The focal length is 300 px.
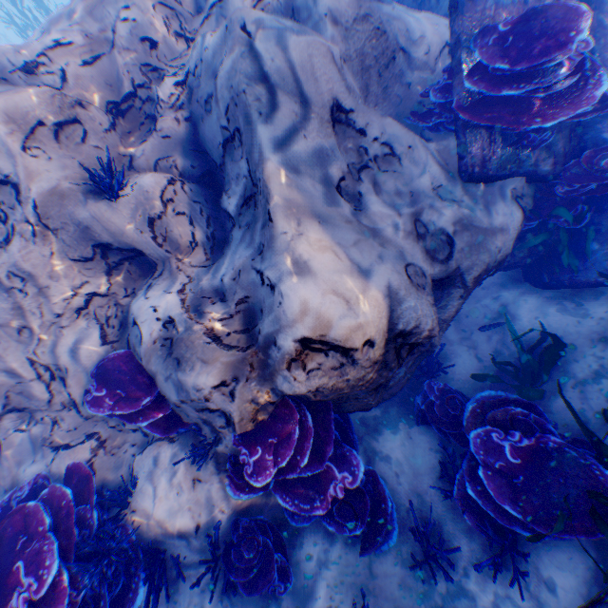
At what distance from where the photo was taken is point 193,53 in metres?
4.08

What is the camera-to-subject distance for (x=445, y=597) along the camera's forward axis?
312cm

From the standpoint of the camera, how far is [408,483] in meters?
3.91

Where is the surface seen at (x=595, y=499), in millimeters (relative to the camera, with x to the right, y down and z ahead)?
(2406, 1613, 2512)

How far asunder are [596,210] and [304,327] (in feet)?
16.6

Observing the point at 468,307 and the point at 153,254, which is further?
the point at 468,307

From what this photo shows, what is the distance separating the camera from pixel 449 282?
4.05 meters

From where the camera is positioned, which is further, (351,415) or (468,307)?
(468,307)

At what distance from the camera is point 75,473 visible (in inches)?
152

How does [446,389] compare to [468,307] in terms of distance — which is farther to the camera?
[468,307]

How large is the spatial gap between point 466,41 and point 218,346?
5.26 meters

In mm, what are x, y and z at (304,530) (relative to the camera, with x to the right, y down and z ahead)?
(6, 2751, 3691)

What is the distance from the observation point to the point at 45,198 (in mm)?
3592

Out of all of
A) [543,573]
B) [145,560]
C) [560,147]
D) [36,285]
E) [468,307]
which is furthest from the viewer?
[468,307]

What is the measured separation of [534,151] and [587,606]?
521cm

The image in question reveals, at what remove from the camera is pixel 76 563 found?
2973 mm

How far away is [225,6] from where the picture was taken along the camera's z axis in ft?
14.1

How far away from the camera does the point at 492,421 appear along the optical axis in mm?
3396

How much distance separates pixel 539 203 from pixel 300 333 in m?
4.69

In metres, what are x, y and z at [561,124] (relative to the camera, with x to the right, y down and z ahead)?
(3.88, -2.70, 4.58)

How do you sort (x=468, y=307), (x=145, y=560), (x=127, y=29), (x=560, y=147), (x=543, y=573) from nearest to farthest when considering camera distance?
(x=543, y=573)
(x=145, y=560)
(x=127, y=29)
(x=560, y=147)
(x=468, y=307)

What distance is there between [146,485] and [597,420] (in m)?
5.56

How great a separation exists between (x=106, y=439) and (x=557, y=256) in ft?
24.3
